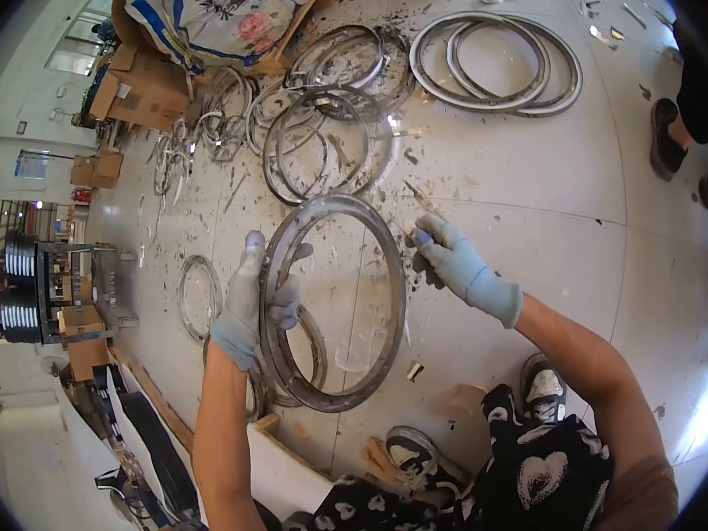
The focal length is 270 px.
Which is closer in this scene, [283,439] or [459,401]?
[459,401]

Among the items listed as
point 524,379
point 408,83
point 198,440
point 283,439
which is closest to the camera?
point 198,440

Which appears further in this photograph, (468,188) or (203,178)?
(203,178)

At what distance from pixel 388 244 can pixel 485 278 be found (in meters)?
0.27

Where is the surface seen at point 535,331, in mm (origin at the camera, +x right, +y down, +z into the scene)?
(204, 74, 249)

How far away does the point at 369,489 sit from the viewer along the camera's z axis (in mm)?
423

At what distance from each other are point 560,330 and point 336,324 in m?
0.51

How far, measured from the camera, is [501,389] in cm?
32.6

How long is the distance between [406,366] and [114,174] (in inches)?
120.12

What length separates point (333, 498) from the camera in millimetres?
391

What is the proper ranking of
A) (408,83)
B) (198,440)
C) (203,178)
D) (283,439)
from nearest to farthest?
(198,440), (408,83), (283,439), (203,178)

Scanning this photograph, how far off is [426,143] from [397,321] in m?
0.39

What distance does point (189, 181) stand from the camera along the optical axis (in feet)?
3.39

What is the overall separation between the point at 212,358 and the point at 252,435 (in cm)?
59.3

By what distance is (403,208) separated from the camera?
0.58 m

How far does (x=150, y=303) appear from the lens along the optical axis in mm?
1283

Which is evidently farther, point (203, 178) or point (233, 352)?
point (203, 178)

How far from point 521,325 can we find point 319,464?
759 mm

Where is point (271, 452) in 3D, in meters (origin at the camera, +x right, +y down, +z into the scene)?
(-0.237, 0.548, 0.634)

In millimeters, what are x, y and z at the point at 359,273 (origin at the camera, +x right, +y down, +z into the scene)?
(13, 19, 630)

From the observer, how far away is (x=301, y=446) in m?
0.72

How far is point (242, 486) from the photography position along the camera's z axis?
23.0 centimetres

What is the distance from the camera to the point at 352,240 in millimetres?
638
